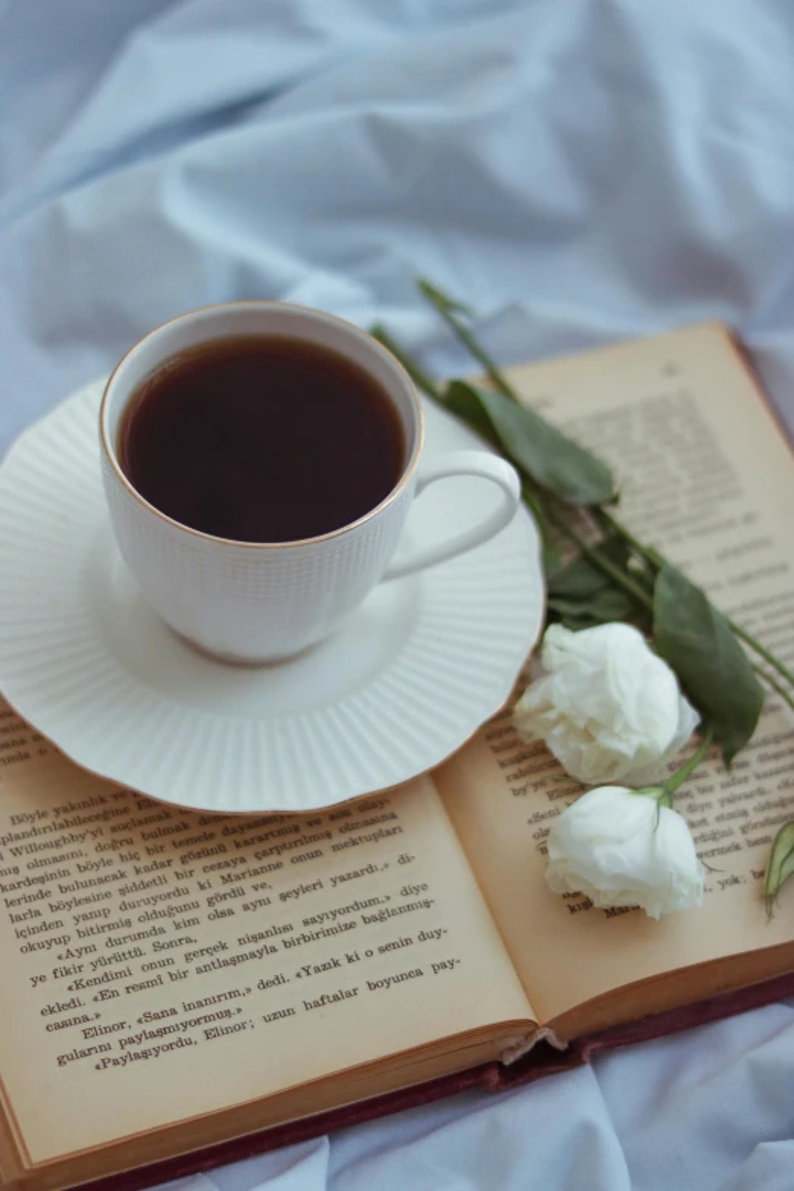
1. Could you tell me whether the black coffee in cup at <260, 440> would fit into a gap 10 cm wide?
yes
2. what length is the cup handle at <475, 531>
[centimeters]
4 cm
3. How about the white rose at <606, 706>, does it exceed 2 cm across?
yes
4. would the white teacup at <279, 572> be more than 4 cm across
yes
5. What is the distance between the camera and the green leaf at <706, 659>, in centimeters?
51 cm
